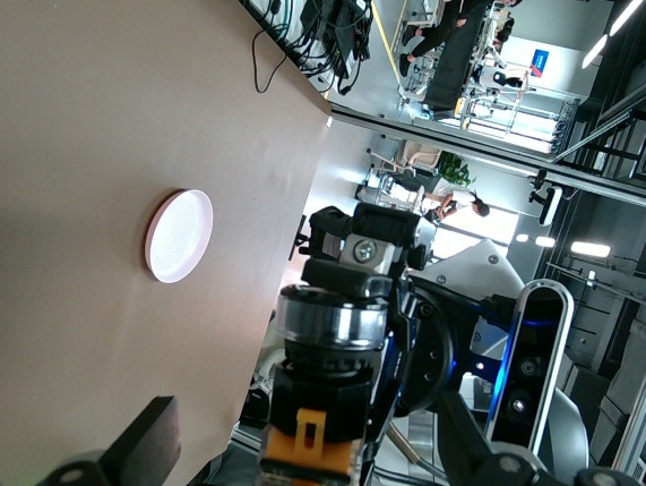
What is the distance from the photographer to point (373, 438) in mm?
307

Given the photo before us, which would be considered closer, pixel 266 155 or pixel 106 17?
pixel 106 17

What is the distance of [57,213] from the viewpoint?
22.95 inches

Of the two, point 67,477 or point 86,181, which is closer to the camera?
point 67,477

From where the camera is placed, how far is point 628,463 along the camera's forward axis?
127.1 centimetres

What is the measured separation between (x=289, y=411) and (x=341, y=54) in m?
1.174

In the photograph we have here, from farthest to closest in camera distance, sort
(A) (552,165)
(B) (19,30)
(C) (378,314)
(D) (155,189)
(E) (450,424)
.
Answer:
(A) (552,165) > (D) (155,189) > (B) (19,30) > (C) (378,314) > (E) (450,424)

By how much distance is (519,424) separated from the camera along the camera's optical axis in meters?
0.308

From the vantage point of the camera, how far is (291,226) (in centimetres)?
148.0

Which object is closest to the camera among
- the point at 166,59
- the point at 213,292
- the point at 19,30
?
the point at 19,30

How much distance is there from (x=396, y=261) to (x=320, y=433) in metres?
0.129

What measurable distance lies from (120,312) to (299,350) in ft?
2.053

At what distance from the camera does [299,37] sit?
3.436 ft

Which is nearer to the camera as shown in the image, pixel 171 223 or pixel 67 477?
pixel 67 477

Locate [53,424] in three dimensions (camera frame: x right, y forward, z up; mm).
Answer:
(-425, 707, -286)

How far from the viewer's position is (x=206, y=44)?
29.76 inches

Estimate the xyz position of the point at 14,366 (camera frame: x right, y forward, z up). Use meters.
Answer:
(-0.413, 0.600, -0.165)

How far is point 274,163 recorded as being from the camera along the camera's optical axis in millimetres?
1186

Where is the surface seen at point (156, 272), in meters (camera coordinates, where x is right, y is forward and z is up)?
(-0.306, 0.818, -0.054)

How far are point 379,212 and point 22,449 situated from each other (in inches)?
26.61

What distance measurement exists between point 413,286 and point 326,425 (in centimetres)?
13.7

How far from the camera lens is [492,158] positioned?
1254mm

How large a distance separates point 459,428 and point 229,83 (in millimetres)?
848
